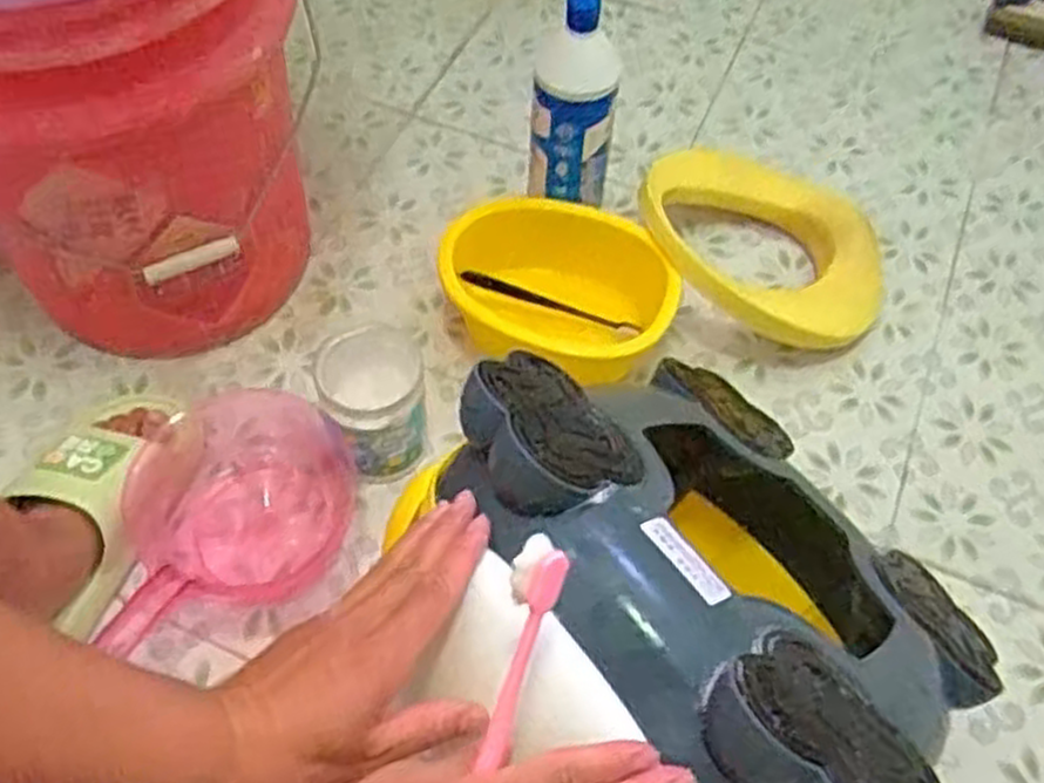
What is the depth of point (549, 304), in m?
0.859
